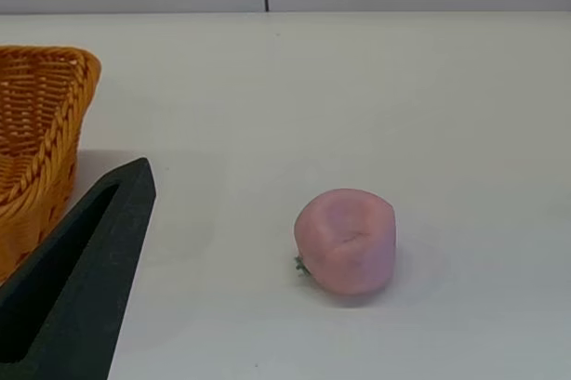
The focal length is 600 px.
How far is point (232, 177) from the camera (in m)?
0.47
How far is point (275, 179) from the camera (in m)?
0.46
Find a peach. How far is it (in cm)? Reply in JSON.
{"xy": [344, 229], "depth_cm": 34.9}
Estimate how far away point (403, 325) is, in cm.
35.0
